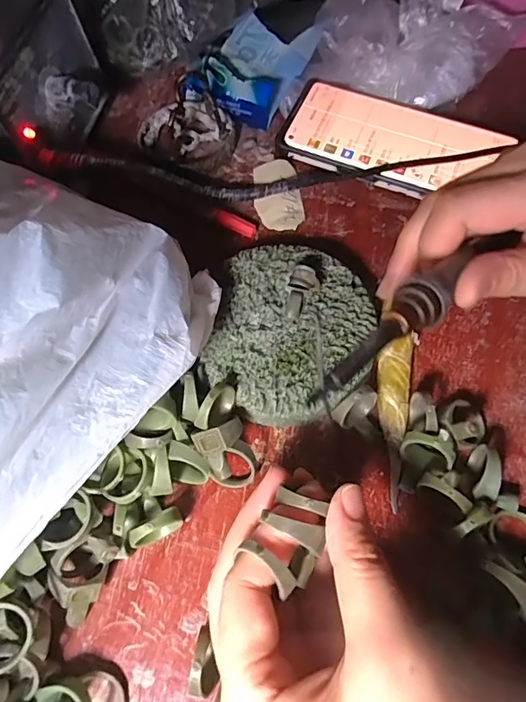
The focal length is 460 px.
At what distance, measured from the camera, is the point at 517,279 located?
203 millimetres

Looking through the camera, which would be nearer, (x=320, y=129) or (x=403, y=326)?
(x=403, y=326)

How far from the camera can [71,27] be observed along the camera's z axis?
0.291 m

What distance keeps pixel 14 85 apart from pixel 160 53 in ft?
0.434

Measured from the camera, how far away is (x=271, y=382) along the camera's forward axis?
237mm

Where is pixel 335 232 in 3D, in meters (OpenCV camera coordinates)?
(0.048, -0.078, 0.306)

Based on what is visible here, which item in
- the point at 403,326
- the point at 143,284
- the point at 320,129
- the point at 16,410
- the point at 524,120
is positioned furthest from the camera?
the point at 524,120

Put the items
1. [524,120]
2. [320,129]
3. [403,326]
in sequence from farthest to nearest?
[524,120], [320,129], [403,326]

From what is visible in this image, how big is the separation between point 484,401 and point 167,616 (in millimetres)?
195

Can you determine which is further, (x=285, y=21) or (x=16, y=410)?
(x=285, y=21)

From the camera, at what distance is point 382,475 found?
0.238 meters

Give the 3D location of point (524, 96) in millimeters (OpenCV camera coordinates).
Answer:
(211, -205, 375)

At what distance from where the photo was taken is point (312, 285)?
0.252 m

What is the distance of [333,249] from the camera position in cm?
29.8

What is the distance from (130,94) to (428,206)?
10.41 inches

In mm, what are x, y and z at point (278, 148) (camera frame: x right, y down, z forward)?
(11, -141, 323)

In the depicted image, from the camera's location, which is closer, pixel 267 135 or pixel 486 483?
pixel 486 483

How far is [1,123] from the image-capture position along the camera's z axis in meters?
0.245

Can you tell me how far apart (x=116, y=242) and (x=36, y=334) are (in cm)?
5.7

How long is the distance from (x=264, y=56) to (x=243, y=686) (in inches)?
15.21

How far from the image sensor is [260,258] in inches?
10.64

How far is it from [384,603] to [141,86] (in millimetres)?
383

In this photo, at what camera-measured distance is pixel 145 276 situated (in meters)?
0.204
